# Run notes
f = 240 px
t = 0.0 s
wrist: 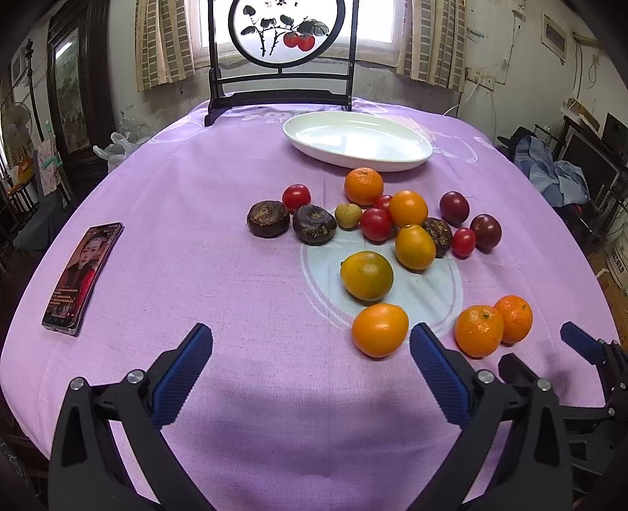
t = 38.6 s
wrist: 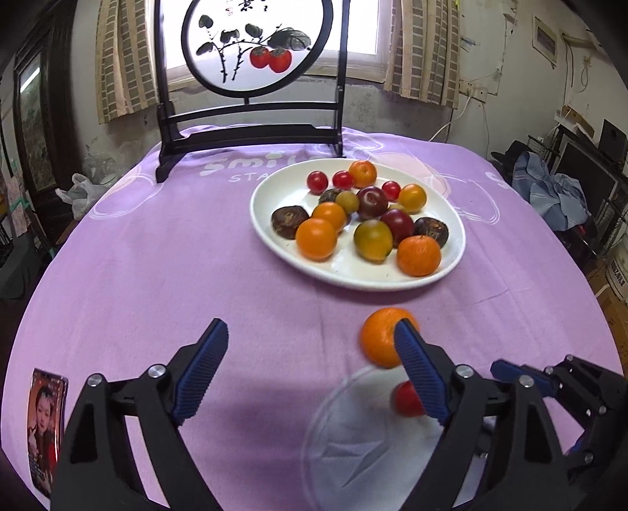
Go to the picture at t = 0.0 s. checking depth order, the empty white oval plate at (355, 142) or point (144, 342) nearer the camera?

point (144, 342)

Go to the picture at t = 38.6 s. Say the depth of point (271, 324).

~19.4 cm

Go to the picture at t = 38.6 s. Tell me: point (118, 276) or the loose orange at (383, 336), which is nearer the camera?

the loose orange at (383, 336)

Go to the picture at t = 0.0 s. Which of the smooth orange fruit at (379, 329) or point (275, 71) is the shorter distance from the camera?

the smooth orange fruit at (379, 329)

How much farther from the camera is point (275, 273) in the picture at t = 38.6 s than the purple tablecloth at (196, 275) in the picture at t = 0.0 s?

3.3 cm

